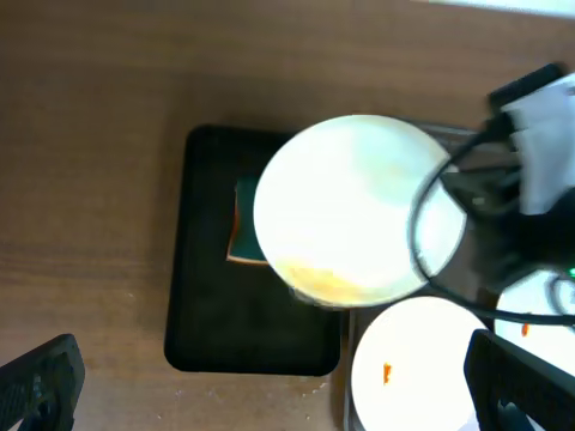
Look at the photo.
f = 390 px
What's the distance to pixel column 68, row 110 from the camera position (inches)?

It's roughly 18 in from the lens.

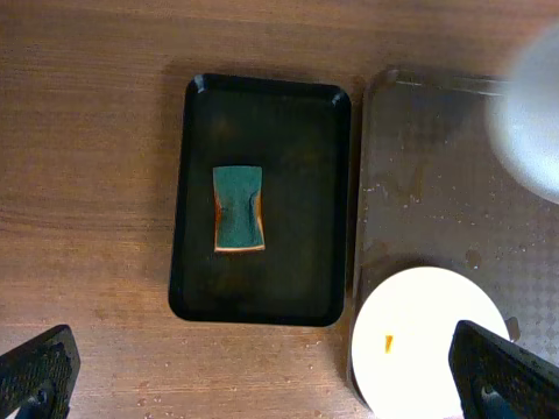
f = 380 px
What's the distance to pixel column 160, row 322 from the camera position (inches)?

It's roughly 17 in from the lens.

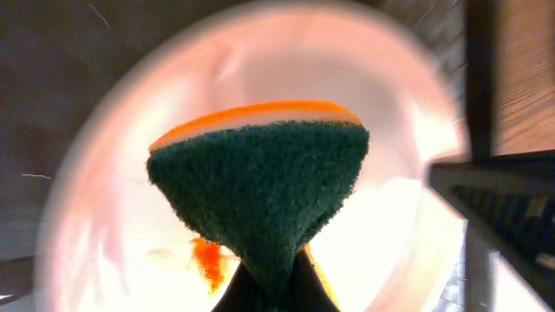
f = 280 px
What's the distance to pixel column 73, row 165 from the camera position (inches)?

It's roughly 4 in from the lens.

